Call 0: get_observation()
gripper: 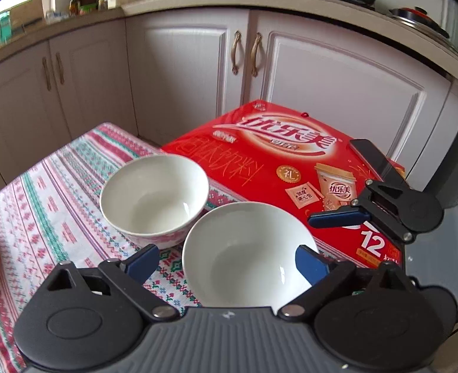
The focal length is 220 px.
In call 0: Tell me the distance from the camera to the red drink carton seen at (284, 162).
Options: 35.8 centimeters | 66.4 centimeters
35.8 centimeters
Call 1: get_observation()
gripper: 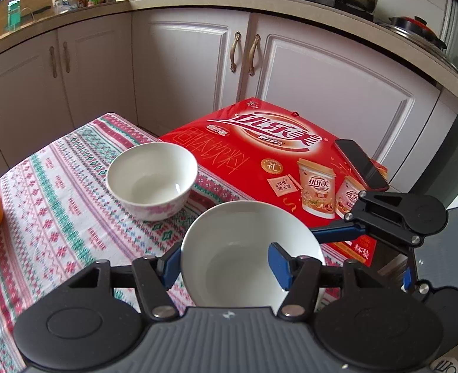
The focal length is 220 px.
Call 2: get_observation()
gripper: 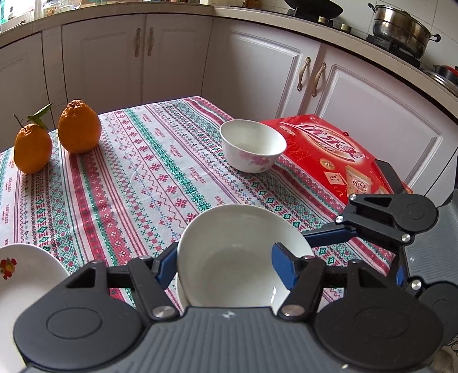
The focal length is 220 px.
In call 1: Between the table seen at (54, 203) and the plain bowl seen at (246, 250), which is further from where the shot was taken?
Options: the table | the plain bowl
the table
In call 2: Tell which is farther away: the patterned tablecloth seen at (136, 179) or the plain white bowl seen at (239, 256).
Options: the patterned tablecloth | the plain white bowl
the patterned tablecloth
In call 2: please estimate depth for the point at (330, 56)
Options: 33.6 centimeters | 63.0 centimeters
63.0 centimeters
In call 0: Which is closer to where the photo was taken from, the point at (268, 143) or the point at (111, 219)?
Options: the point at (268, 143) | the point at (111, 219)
the point at (111, 219)
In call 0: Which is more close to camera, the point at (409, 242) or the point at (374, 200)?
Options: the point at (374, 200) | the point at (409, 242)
the point at (409, 242)
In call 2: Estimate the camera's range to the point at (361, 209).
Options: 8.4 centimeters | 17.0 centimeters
17.0 centimeters
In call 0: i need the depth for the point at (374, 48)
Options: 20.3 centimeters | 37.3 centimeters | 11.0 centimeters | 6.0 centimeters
37.3 centimeters
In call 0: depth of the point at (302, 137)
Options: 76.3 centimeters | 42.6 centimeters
42.6 centimeters
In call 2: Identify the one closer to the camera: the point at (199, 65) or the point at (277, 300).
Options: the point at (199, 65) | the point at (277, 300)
the point at (277, 300)
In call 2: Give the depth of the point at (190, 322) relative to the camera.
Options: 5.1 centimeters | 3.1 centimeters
5.1 centimeters
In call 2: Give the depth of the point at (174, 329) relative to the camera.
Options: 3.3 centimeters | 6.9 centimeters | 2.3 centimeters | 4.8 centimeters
4.8 centimeters
